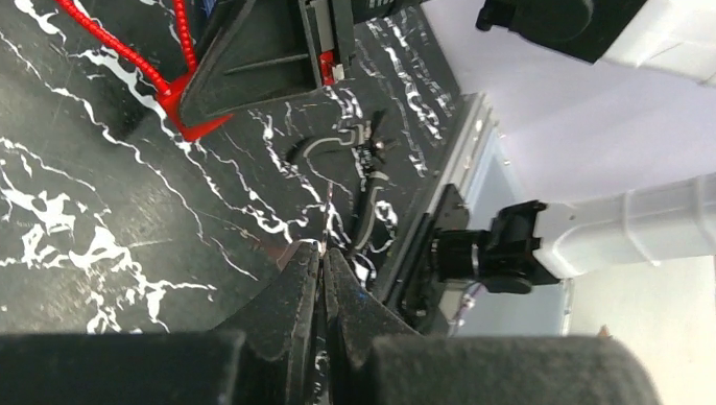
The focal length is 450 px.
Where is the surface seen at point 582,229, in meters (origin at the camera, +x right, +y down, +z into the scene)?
(0.222, 0.027, 0.462)

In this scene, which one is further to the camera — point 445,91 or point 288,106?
point 445,91

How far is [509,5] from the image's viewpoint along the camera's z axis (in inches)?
10.25

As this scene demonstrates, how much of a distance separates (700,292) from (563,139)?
208.1 centimetres

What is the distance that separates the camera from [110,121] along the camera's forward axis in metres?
0.28

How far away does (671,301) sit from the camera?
207.7 cm

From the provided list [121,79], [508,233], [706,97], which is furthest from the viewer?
[706,97]

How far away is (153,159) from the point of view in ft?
0.98

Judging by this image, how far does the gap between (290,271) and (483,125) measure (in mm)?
661

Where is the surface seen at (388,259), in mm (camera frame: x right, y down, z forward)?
(33, 63, 508)

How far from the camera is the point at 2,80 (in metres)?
0.23

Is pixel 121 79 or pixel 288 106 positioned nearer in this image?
pixel 121 79

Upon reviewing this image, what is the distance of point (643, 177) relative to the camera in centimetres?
72.9

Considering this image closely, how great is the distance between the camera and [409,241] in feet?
1.78

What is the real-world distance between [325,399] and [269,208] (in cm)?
18.5

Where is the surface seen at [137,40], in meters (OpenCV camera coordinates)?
(-0.149, -0.110, 0.293)

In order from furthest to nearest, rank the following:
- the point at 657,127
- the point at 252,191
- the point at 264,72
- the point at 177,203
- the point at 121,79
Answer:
the point at 657,127 → the point at 252,191 → the point at 177,203 → the point at 121,79 → the point at 264,72

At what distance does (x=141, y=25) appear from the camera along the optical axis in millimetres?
297

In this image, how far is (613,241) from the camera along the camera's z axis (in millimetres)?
446

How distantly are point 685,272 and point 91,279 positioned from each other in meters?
2.59

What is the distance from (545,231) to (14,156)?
461 millimetres

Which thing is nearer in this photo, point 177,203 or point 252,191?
point 177,203

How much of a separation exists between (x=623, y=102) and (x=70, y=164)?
0.68 metres
